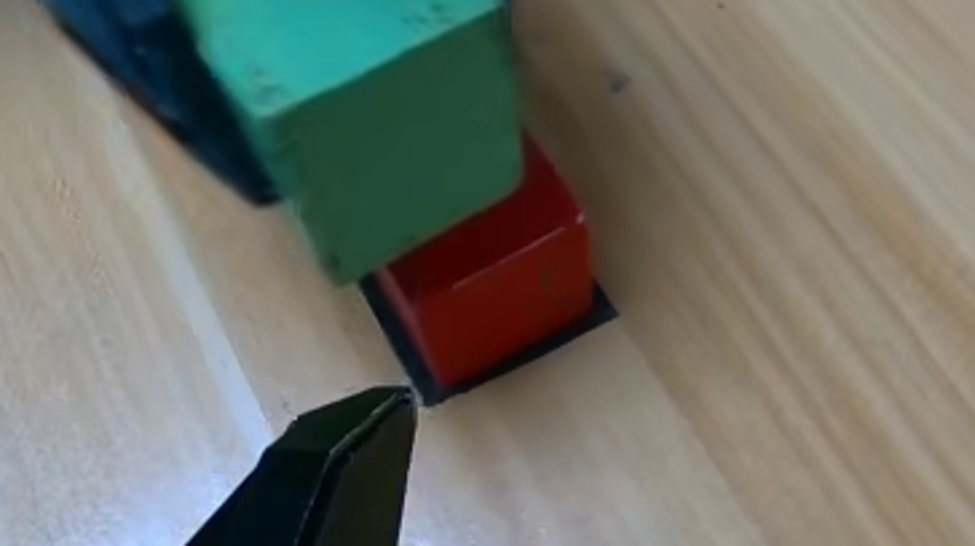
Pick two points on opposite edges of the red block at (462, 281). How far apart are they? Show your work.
Actual size ≈ 4.1 cm
Opposite edges: (400, 319), (579, 212)
Size in the image = √((579 − 400)² + (319 − 212)²) = 209 px
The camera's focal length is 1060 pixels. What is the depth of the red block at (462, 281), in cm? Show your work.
Distance from the camera = focal length × actual size / size in the image = 1060 × 4.1 / 209 = 20.8 cm
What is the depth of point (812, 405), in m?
0.236
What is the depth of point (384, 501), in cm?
11.3
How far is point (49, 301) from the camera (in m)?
0.246
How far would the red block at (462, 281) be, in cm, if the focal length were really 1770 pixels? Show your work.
Distance from the camera = focal length × actual size / size in the image = 1770 × 4.1 / 209 = 34.7 cm
